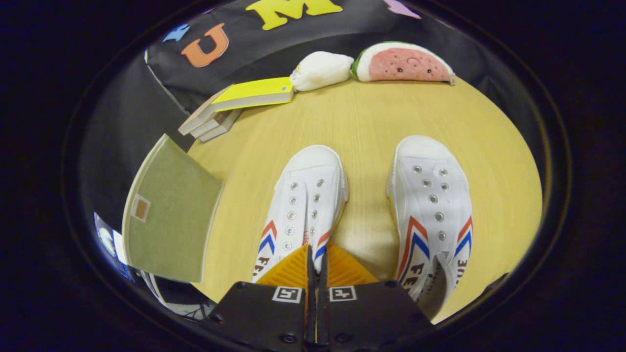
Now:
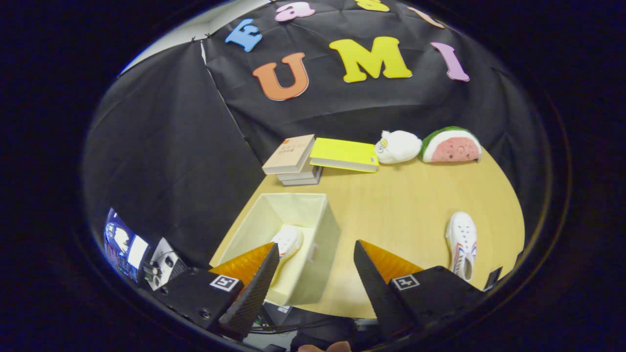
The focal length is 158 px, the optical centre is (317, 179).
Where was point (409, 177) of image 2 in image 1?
[333, 99]
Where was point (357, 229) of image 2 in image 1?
[239, 177]
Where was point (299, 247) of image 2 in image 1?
hidden
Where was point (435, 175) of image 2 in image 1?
[377, 93]
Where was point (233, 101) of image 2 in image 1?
[168, 80]
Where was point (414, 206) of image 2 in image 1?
[329, 132]
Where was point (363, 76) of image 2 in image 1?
[283, 20]
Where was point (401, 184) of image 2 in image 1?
[317, 108]
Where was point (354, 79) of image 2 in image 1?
[274, 26]
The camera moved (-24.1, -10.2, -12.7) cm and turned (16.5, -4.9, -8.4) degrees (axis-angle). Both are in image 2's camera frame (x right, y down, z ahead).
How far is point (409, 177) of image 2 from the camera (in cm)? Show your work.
Same point in image 1: (333, 99)
Lens distortion: too large to triangulate
Depth ≈ 50.9 cm
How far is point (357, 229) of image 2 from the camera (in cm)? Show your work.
Same point in image 1: (239, 177)
Lens distortion: too large to triangulate
Depth ≈ 41.1 cm
